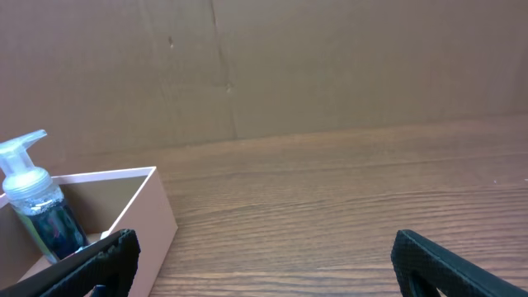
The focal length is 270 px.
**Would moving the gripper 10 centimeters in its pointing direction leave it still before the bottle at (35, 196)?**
Yep

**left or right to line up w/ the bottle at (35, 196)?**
left

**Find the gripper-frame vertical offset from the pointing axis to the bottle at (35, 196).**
10.5 centimeters down

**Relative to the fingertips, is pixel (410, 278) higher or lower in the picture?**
Lower

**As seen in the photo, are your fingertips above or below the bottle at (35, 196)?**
Below

